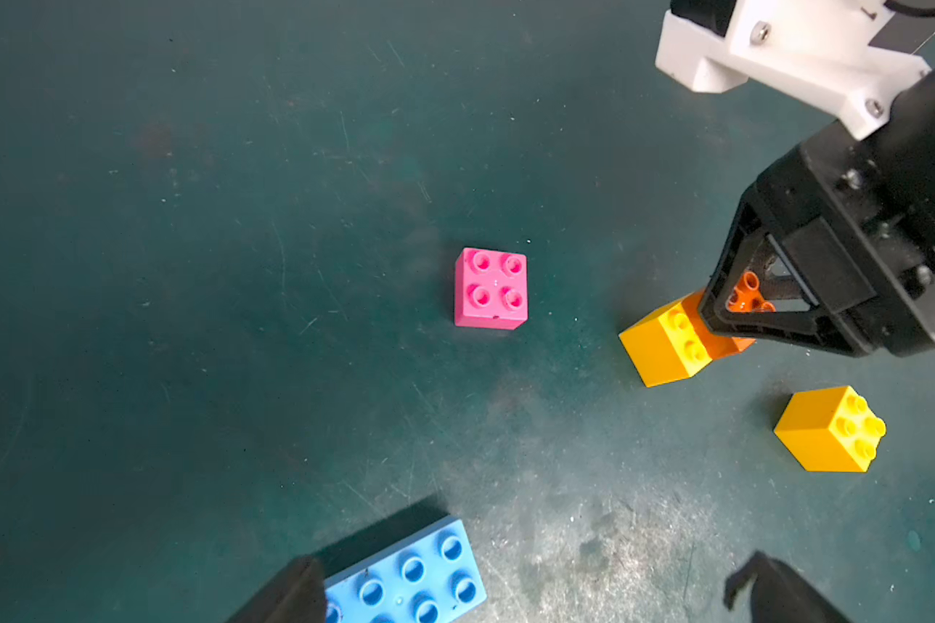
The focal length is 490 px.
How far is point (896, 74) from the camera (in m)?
0.156
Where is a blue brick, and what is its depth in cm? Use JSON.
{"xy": [400, 594], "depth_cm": 18.3}
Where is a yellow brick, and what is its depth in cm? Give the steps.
Location: (830, 430)
Edge pixels: (800, 463), (864, 399)
Apparent span = √((864 − 800)² + (463 − 399)²) = 91 px
Real span ≈ 4.9 cm
Depth = focal length × real span ÷ apparent span = 490 × 4.9 ÷ 91 = 26.4 cm
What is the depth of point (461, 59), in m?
0.275
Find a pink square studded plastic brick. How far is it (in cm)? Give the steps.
Location: (492, 274)
Edge pixels: (455, 288), (526, 288)
Apparent span = 526 − 455 = 71 px
Real span ≈ 3.3 cm
Depth = focal length × real span ÷ apparent span = 490 × 3.3 ÷ 71 = 22.8 cm
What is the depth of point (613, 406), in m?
0.256
